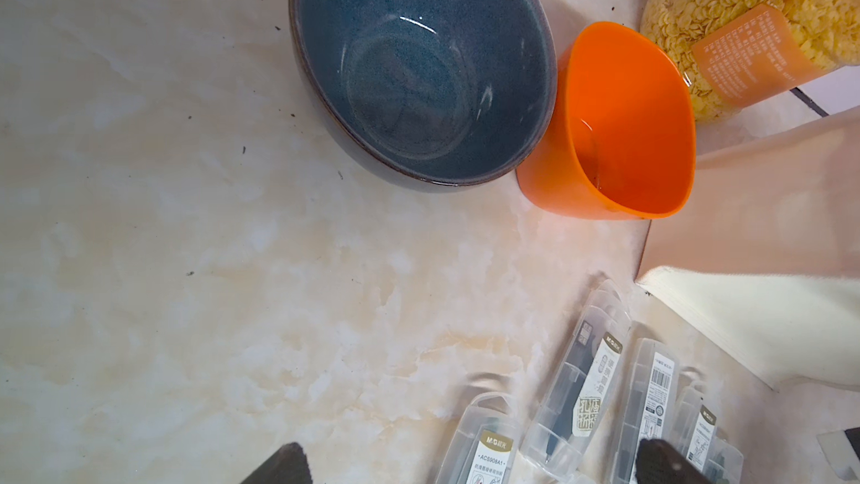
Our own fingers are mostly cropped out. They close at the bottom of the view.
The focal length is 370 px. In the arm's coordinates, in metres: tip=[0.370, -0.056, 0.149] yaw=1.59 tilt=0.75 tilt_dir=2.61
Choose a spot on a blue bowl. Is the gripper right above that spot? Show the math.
Blue bowl: pixel (418, 18)
Where the gripper would land: (367, 386)
Gap right in the picture: about 0.018 m
Gap up in the picture: about 0.209 m
Picture right, in the arm's axes = (cos(yaw), sin(yaw)) = (cos(1.59), sin(1.59)) = (-0.019, 1.000)
Picture up, in the arm's axes = (-sin(yaw), cos(yaw)) = (-1.000, -0.019)
Move = gap right * picture right + gap up * picture up = 0.018 * (-0.019, 1.000) + 0.209 * (-1.000, -0.019) = (-0.209, 0.014) m
Target = tip + move = (0.370, -0.056) + (-0.209, 0.014) = (0.161, -0.042) m
Distance to move = sqrt((-0.209)^2 + 0.014^2) = 0.209 m
Lined up (within 0.02 m)? 0.209 >= 0.02, so no
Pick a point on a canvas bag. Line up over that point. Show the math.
Canvas bag: pixel (824, 260)
Where the gripper would land: (367, 386)
Gap right in the picture: about 0.240 m
Gap up in the picture: about 0.066 m
Picture right, in the arm's axes = (cos(yaw), sin(yaw)) = (cos(1.59), sin(1.59)) = (-0.019, 1.000)
Picture up, in the arm's axes = (-sin(yaw), cos(yaw)) = (-1.000, -0.019)
Move = gap right * picture right + gap up * picture up = 0.240 * (-0.019, 1.000) + 0.066 * (-1.000, -0.019) = (-0.071, 0.239) m
Target = tip + move = (0.370, -0.056) + (-0.071, 0.239) = (0.299, 0.183) m
Distance to move = sqrt((-0.071)^2 + 0.239^2) = 0.249 m
Already lined up (within 0.02 m)? 0.249 >= 0.02, so no
